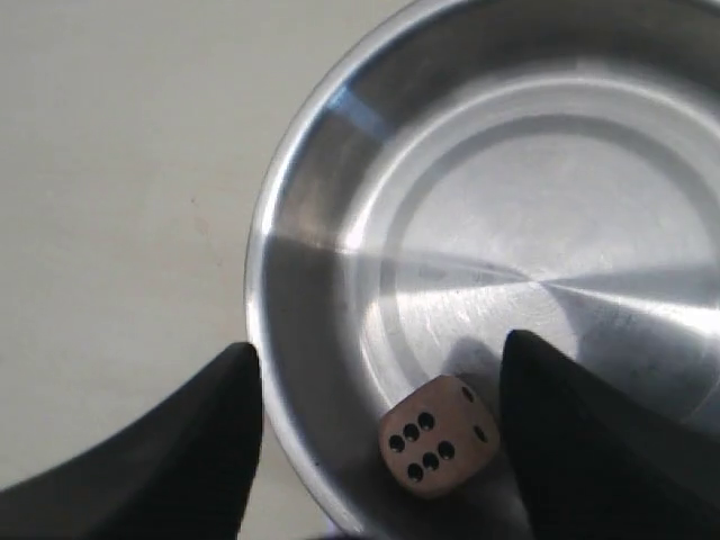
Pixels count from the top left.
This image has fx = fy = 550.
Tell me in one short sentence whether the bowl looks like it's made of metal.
Yes, the bowl looks like shiny metal.
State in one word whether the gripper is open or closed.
Open
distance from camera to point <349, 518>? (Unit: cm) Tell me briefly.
The image puts point <349, 518> at a depth of 16.1 cm.
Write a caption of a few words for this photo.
A die in a metal bowl
